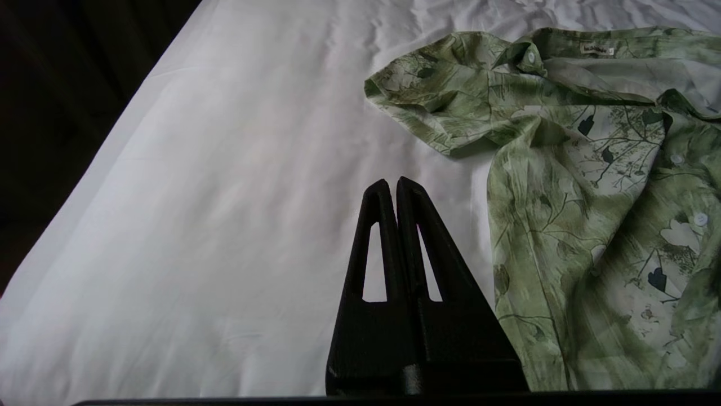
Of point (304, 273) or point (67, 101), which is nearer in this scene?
point (304, 273)

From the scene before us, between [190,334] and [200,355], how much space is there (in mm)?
19

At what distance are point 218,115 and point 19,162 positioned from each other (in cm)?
87.0

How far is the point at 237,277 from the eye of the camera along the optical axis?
321 millimetres

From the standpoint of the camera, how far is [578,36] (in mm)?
545

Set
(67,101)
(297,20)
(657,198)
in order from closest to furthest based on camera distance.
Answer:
(657,198)
(297,20)
(67,101)

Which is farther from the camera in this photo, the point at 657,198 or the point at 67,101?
the point at 67,101

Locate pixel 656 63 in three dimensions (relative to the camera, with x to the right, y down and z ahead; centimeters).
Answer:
(42.8, -21.0, 52.1)

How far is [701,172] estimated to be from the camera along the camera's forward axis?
15.27 inches

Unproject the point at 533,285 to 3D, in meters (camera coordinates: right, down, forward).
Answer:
(0.147, 0.065, 0.309)

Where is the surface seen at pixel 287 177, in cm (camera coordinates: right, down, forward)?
(-7.3, -3.1, 36.9)

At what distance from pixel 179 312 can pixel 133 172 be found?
0.475ft

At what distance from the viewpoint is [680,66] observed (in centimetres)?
51.9

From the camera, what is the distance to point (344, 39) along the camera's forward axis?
21.11 inches

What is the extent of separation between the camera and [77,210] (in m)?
0.333

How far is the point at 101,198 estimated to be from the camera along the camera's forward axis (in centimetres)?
33.3

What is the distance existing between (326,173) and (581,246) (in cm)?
25.1

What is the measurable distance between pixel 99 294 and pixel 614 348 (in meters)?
0.434

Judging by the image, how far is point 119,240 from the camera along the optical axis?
0.325 metres

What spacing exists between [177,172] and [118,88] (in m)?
1.151

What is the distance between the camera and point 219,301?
1.017 feet

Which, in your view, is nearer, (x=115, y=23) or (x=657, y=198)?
(x=657, y=198)

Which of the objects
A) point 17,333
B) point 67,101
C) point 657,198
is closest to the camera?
point 17,333
